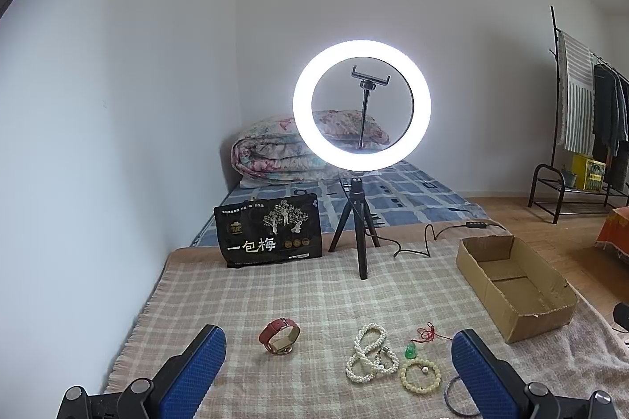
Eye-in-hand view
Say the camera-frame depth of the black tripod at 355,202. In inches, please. About 22.1 inches.
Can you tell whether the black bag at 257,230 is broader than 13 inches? no
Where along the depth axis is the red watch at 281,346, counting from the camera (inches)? That's 15.7 inches.
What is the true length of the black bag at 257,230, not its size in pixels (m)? Roughly 0.237 metres.
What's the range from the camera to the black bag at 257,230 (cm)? About 59.5 centimetres.
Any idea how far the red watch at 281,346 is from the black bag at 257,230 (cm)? It comes to 29.0 centimetres.
